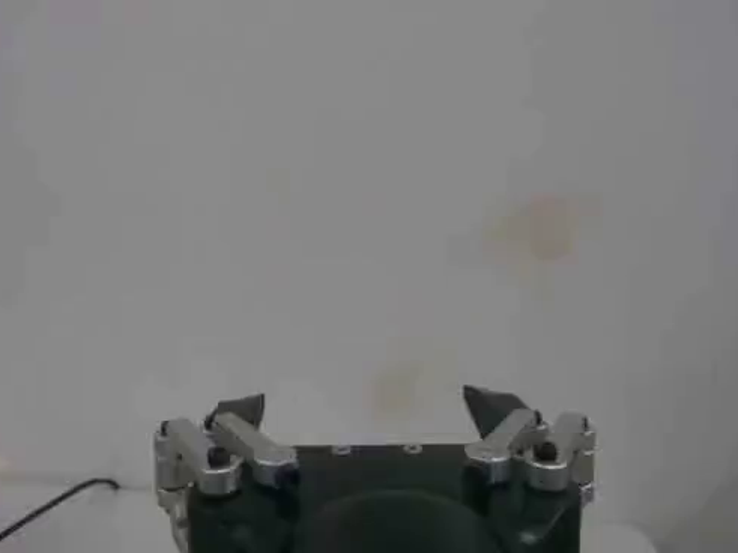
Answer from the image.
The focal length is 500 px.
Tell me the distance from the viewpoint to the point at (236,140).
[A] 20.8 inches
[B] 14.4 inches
A
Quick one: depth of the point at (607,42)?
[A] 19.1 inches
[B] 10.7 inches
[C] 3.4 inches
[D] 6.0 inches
A
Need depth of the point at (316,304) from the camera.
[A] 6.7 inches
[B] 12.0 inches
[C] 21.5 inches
C
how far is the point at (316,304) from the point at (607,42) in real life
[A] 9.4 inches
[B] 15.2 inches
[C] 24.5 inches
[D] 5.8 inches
B
